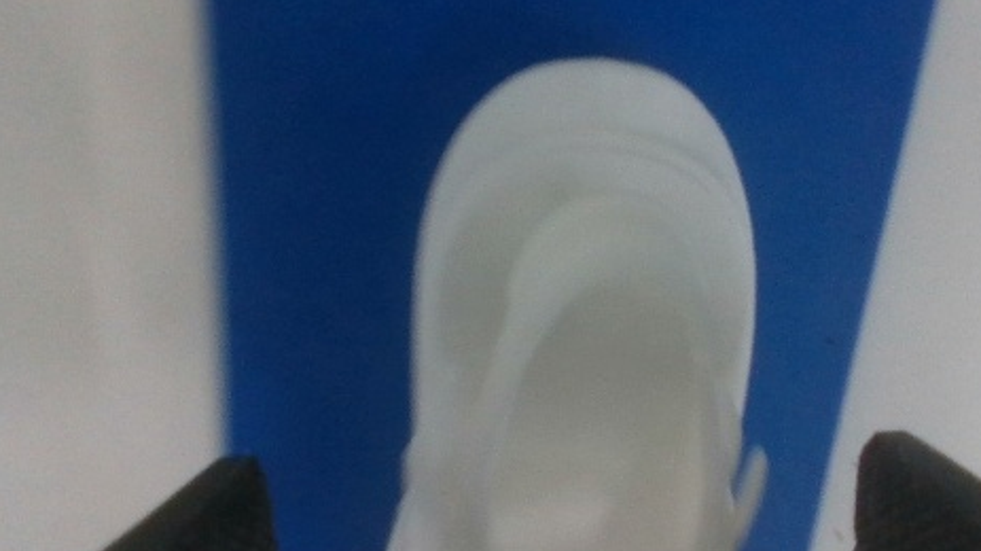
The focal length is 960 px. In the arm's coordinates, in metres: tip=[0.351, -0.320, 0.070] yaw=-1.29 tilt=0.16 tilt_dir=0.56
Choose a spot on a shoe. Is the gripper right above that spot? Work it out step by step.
Shoe: at (581, 384)
Spot straight below the gripper: (580, 424)
Error right in the image: about 0.001 m
Error up in the image: about 0.007 m
Image right, in the arm's axes = (cos(yaw), sin(yaw)) = (cos(-1.29), sin(-1.29)) = (0.277, -0.961)
Image up, in the arm's axes = (-sin(yaw), cos(yaw)) = (0.961, 0.277)
Move = error right * image right + error up * image up = 0.001 * (0.277, -0.961) + 0.007 * (0.961, 0.277) = (0.007, 0.001) m
Goal = tip + move = (0.351, -0.320) + (0.007, 0.001) = (0.358, -0.319) m
Distance to move = sqrt(0.007^2 + 0.001^2) = 0.007 m
Lined up (within 0.02 m)? 0.007 < 0.02, so yes
